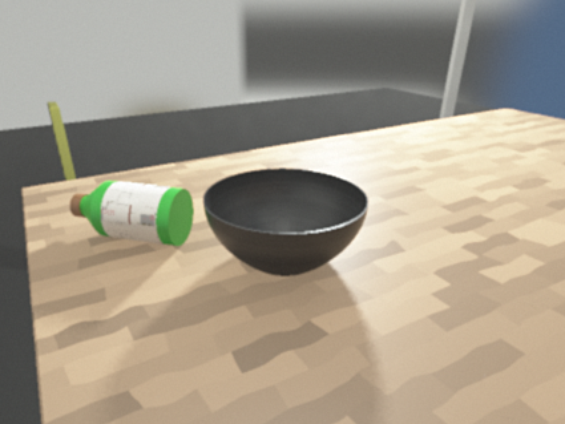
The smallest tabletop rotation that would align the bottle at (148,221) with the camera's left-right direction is 13 degrees.
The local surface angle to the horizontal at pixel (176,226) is 90 degrees.
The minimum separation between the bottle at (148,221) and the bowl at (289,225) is 0.04 m.
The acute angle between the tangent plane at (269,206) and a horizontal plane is 55 degrees.
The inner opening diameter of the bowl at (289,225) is 0.17 m.
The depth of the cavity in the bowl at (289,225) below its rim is 0.07 m.
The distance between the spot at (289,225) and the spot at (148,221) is 0.17 m.
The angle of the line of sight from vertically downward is 65 degrees.
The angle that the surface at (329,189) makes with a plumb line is 15 degrees.
